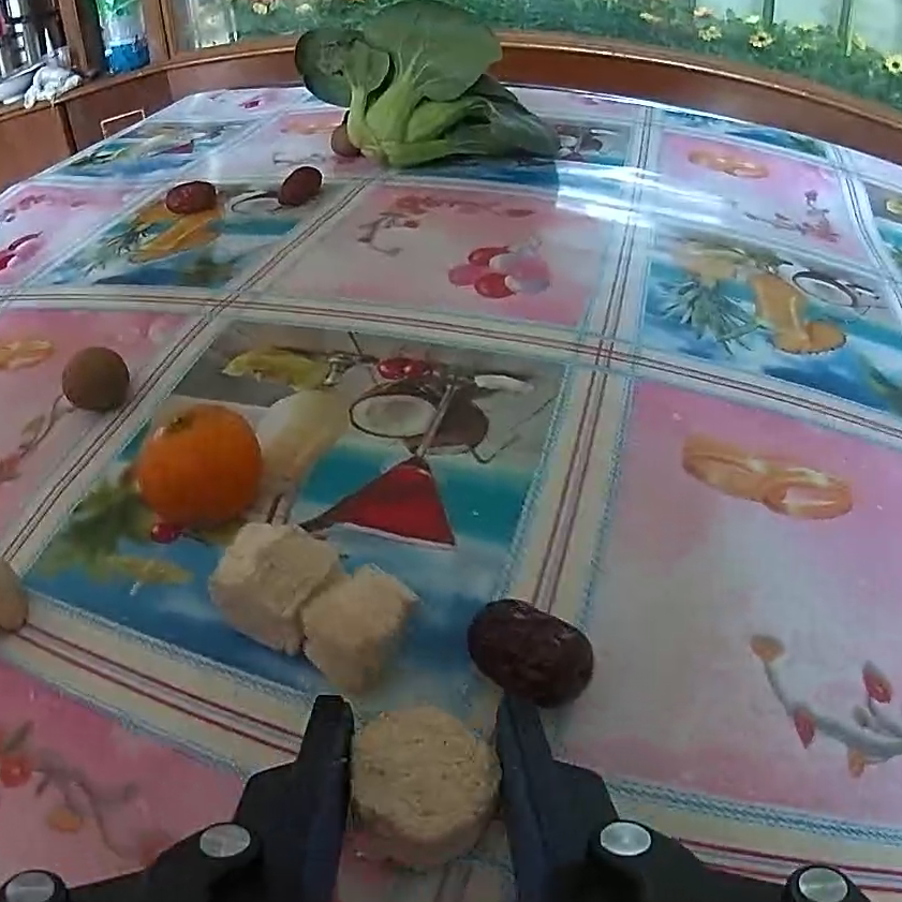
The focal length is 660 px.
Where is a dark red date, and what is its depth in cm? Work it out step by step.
Location: (529, 653)
Opposite edges: (468, 625), (588, 683)
Size in pixels = sqrt((588 - 468)^2 + (683 - 625)^2) = 133 px
Physical size: about 2.7 cm
Depth = focal length * physical size / size in pixels = 660 * 2.7 / 133 = 13.4 cm
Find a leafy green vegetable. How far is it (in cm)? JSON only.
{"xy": [416, 88], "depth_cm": 30.2}
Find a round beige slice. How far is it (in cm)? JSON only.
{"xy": [427, 801], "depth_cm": 10.4}
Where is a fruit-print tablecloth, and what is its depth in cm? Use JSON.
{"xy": [752, 635], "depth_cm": 14.0}
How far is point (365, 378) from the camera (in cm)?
20.3
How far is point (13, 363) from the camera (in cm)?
23.1
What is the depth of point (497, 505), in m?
0.167
